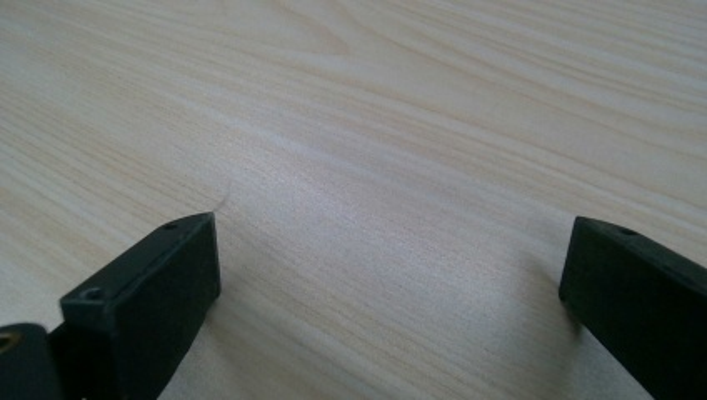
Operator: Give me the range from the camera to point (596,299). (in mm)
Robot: about 75 millimeters
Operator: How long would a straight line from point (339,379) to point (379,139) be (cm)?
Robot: about 7.3 centimeters
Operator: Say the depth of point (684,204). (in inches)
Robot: about 4.3 inches
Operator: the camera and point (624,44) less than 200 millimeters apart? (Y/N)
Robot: Y
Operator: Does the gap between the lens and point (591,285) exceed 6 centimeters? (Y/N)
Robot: Y
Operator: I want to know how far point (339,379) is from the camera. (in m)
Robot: about 0.088 meters
